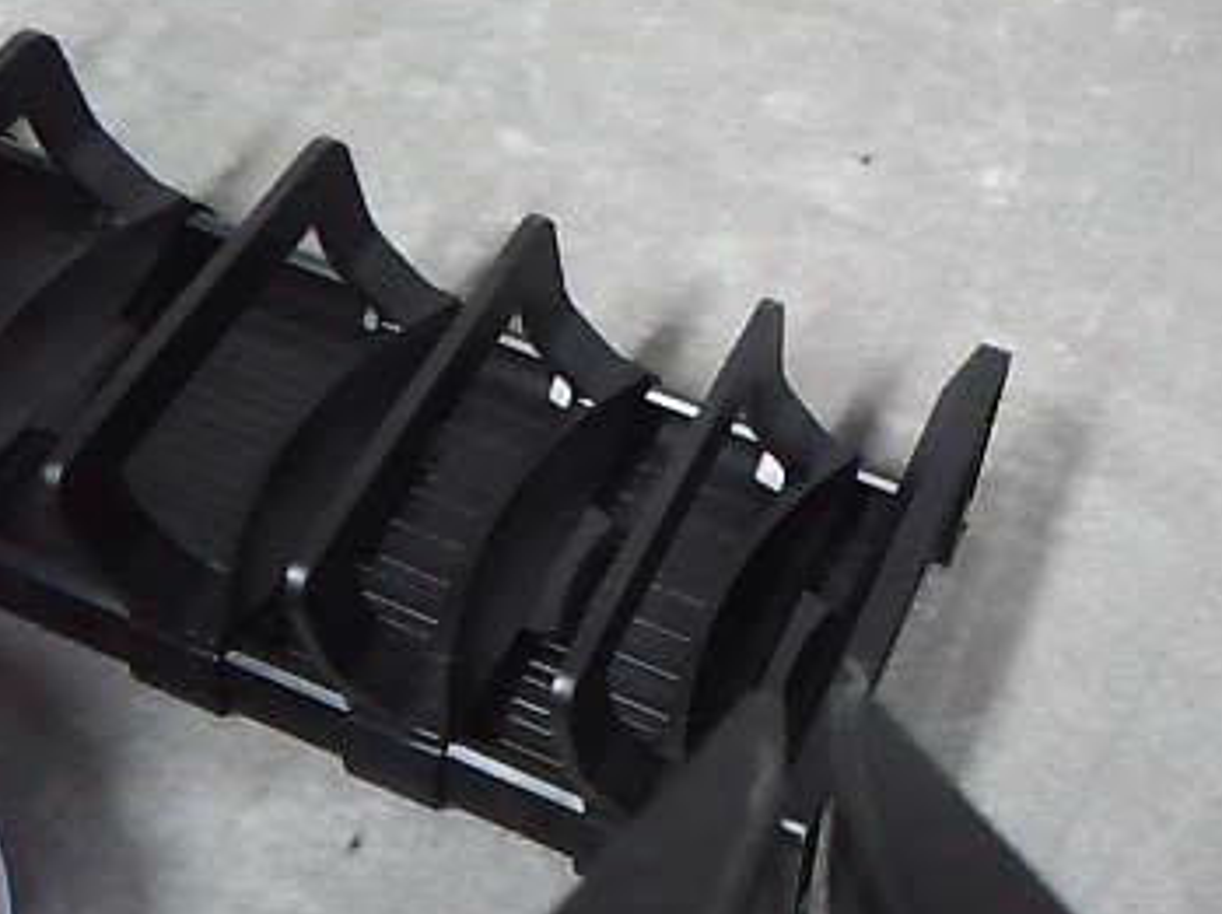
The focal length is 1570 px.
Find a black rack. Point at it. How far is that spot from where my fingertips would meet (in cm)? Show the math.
Where the fingertips would meet: at (814, 745), depth ~ 12.3 cm
Black rack: at (379, 513), depth ~ 32.0 cm
Ahead = object depth - fingertip depth = 32.0 - 12.3 = 19.7 cm
Right of the fingertips ~ -8.7 cm
Down from the fingertips ~ 0.0 cm
Straight-line distance = sqrt(ahead**2 + right**2 + down**2) = sqrt(19.7**2 + (-8.7)**2 + 0.0**2) = 21.5 cm
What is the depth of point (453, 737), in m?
0.342
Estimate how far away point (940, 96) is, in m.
0.491
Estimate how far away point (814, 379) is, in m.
0.427
